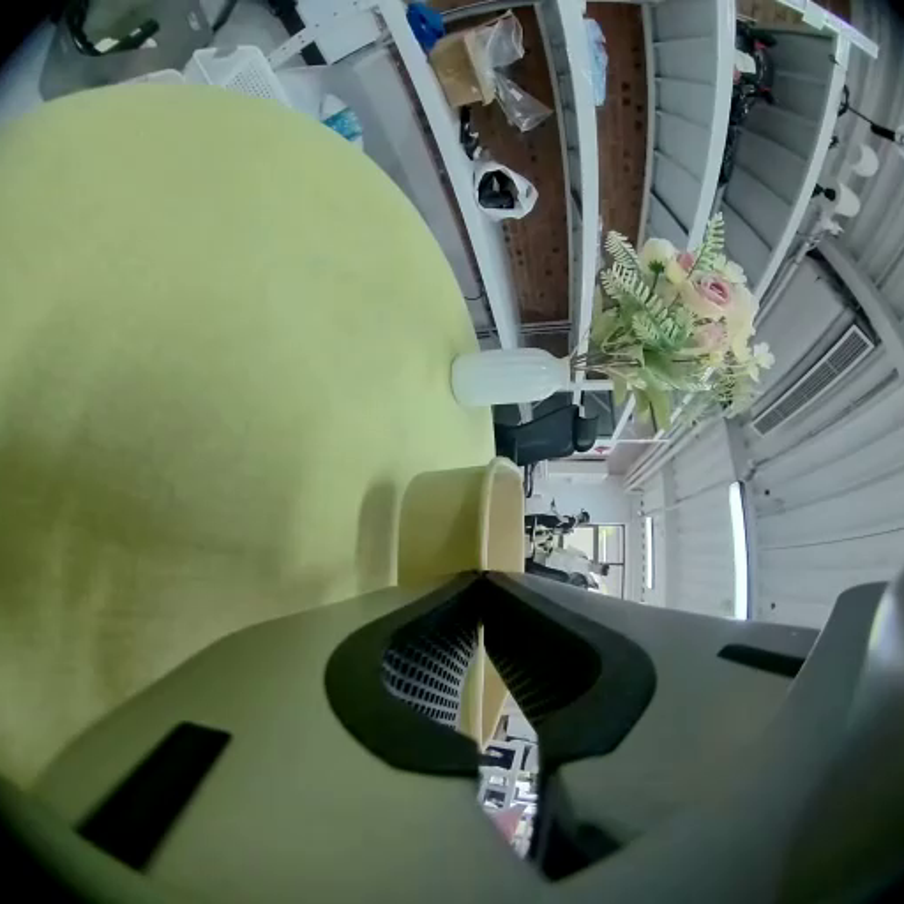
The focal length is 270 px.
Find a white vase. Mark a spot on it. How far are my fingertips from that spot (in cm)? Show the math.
Where the fingertips would meet: pixel (495, 570), depth ~ 11.0 cm
White vase: pixel (504, 375), depth ~ 27.8 cm
Ahead = object depth - fingertip depth = 27.8 - 11.0 = 16.8 cm
Right of the fingertips ~ 2.1 cm
Down from the fingertips ~ -13.1 cm
Distance = sqrt(ahead**2 + right**2 + down**2) = sqrt(16.8**2 + 2.1**2 + (-13.1)**2) = 21.4 cm
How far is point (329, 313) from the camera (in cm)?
13.0
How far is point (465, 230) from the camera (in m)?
1.392
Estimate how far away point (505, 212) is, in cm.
85.5
